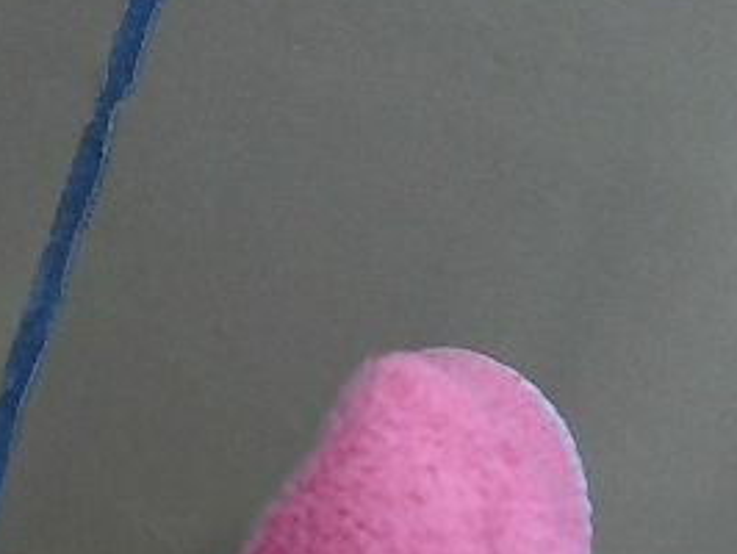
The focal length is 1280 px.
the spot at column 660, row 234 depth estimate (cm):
35
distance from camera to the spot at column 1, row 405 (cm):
35
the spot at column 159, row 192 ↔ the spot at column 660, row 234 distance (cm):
14
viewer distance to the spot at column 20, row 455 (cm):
35
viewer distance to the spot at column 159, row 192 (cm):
35
